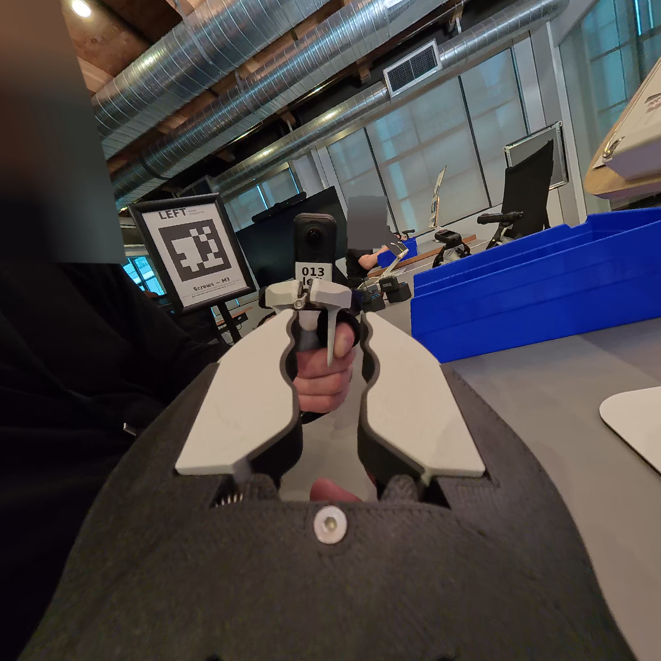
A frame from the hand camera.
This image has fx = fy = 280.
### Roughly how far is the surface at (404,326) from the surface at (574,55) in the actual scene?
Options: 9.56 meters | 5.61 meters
5.61 meters

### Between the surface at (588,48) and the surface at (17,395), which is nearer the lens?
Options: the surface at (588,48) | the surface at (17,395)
the surface at (17,395)

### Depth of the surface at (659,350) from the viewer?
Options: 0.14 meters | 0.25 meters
0.25 meters

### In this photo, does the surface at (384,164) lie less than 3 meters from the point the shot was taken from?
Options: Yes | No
No

